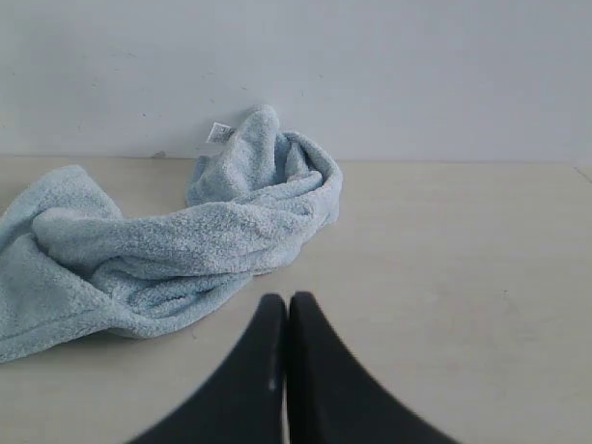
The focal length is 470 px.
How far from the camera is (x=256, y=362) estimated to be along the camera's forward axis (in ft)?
0.277

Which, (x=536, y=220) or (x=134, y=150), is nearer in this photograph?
(x=536, y=220)

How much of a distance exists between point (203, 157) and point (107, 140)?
0.445 ft

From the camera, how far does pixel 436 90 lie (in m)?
0.618

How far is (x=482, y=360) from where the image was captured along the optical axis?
37.0 cm

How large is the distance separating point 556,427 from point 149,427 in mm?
266

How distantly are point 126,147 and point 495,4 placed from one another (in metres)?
0.512

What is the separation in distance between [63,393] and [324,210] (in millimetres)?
279

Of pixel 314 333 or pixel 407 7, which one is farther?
pixel 407 7

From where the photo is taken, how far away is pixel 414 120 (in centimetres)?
64.4

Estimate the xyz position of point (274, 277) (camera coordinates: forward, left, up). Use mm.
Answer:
(452, 20, -52)

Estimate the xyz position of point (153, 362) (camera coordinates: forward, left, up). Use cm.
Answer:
(36.4, 10.7, -10.5)

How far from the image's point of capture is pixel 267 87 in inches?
24.36

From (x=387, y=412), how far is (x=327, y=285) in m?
0.375

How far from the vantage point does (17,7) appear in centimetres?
56.0

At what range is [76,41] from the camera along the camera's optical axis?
23.03 inches

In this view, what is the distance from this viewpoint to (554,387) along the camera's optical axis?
1.148ft

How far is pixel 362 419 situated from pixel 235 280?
37.6 centimetres

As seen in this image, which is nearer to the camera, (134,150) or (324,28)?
(324,28)

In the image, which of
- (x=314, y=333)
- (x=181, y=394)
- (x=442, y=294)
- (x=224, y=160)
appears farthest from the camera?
(x=224, y=160)

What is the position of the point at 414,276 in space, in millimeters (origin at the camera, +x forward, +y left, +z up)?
(456, -113, -52)

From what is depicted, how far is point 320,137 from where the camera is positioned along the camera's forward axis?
662 millimetres

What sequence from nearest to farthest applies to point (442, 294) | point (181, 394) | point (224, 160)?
point (181, 394)
point (442, 294)
point (224, 160)
